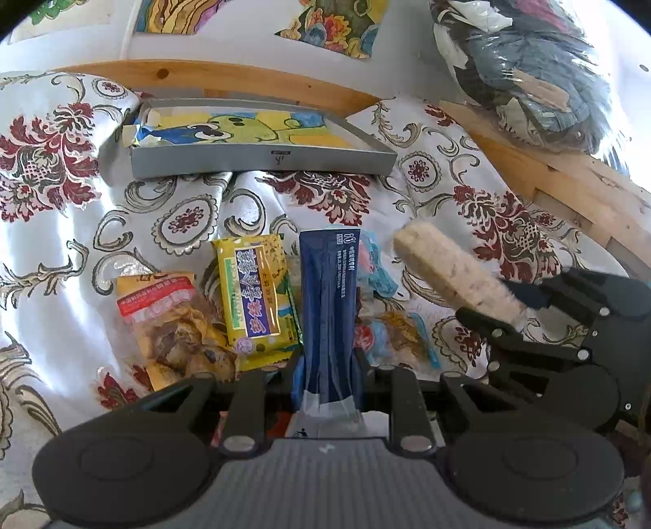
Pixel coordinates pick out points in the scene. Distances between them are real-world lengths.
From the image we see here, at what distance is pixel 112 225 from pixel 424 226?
28.9 cm

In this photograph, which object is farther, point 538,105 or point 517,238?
point 538,105

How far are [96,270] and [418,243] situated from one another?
0.27 meters

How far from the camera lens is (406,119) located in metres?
0.48

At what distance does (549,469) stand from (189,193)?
333mm

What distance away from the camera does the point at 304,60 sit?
0.53 meters

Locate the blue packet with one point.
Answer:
[329, 301]

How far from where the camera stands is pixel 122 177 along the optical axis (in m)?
0.27

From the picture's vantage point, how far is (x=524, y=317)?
0.637ft

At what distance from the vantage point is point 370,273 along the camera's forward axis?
297mm

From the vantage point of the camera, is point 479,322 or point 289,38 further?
point 289,38

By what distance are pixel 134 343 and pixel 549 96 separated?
0.68m

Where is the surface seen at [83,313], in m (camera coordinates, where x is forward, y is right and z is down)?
(0.157, -0.170, 0.022)

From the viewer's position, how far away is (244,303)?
0.676 ft

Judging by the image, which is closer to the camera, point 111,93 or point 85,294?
point 85,294

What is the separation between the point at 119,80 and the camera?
33.1 cm

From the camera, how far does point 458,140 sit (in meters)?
0.43

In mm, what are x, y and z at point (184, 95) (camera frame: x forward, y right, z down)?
(416, -254, -330)
